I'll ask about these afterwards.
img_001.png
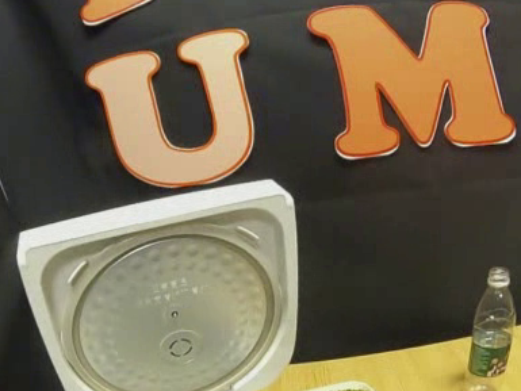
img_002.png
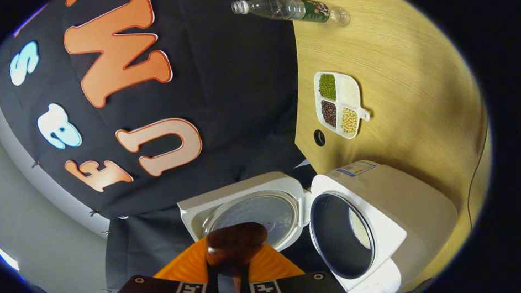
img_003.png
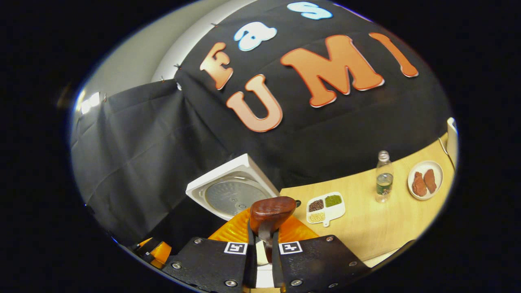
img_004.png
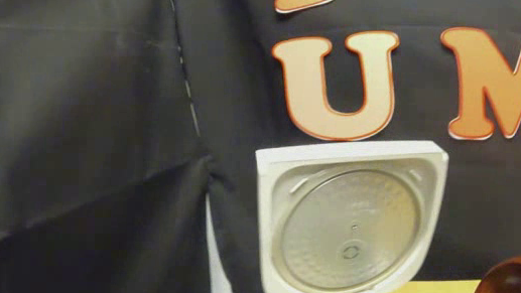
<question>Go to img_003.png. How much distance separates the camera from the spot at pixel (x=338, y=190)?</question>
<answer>Around 48.3cm</answer>
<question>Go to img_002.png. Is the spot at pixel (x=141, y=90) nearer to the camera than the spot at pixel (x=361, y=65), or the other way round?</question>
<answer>The spot at pixel (x=361, y=65)</answer>
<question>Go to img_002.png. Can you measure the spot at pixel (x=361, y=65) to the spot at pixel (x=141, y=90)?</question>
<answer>Around 61.3cm</answer>
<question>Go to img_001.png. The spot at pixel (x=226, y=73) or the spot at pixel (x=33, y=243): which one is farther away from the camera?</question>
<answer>The spot at pixel (x=226, y=73)</answer>
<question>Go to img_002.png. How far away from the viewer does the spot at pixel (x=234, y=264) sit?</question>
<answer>Around 8.0cm</answer>
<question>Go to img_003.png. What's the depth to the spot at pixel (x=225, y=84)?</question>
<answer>Around 65.5cm</answer>
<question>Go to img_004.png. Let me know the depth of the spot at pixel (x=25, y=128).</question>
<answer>Around 42.6cm</answer>
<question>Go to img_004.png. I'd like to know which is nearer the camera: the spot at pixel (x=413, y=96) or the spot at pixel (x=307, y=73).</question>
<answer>The spot at pixel (x=413, y=96)</answer>
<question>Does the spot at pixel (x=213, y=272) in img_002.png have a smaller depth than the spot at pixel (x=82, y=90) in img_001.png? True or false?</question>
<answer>True</answer>
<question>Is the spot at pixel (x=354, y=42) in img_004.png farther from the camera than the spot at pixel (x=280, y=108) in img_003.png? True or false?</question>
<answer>True</answer>
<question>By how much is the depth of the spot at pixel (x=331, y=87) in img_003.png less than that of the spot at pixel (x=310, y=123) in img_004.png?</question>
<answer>47.3cm</answer>
